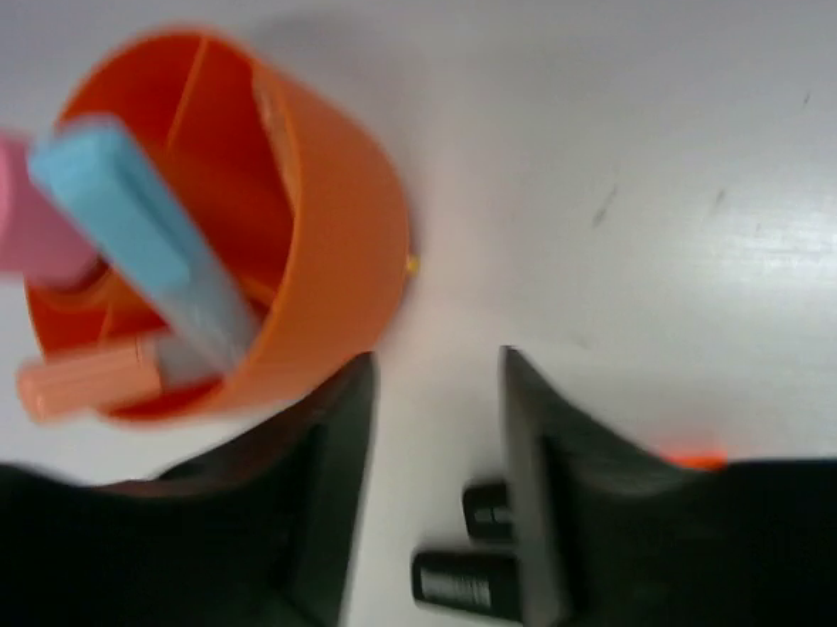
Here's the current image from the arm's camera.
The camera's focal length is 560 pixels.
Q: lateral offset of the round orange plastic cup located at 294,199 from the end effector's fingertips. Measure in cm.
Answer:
left by 4.6
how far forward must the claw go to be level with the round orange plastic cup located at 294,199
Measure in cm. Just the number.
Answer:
5.5
